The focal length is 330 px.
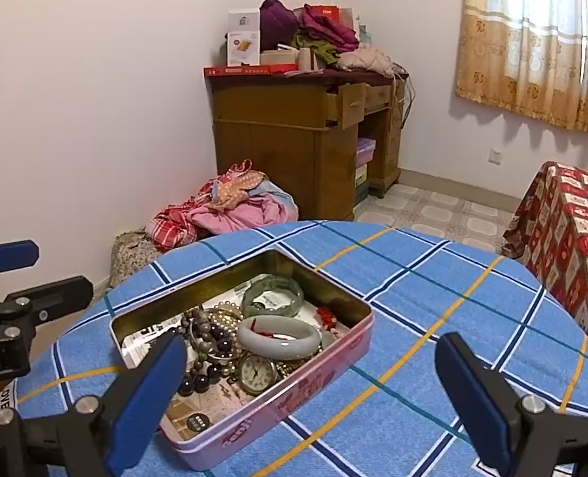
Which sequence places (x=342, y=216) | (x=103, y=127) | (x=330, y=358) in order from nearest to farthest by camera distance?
1. (x=330, y=358)
2. (x=103, y=127)
3. (x=342, y=216)

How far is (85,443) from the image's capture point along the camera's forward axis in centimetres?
5.3

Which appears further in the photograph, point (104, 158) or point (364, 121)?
point (364, 121)

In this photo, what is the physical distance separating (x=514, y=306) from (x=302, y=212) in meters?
1.158

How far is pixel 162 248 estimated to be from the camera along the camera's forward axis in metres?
1.201

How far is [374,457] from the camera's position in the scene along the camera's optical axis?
0.656ft

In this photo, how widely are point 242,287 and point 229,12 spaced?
129.5 centimetres

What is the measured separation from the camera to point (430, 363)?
27.1cm

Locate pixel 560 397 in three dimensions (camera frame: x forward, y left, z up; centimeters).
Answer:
(19.9, -23.8, -14.3)

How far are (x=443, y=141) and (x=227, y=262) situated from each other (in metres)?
2.075

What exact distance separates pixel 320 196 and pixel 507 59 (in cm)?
148.6

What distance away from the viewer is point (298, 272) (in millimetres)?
352

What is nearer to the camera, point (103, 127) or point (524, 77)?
point (103, 127)

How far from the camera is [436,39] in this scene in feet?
5.630

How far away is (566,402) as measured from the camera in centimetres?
19.3

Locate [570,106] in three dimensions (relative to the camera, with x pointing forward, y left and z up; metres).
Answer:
(1.344, -1.631, 0.800)

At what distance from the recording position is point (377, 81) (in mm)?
1528

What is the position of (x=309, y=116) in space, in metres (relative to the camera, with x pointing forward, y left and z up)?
(1.204, -0.056, 0.464)

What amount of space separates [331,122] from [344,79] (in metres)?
0.184

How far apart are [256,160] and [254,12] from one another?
666 millimetres

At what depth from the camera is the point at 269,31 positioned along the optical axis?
124.9 cm

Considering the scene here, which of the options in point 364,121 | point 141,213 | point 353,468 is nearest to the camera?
point 353,468
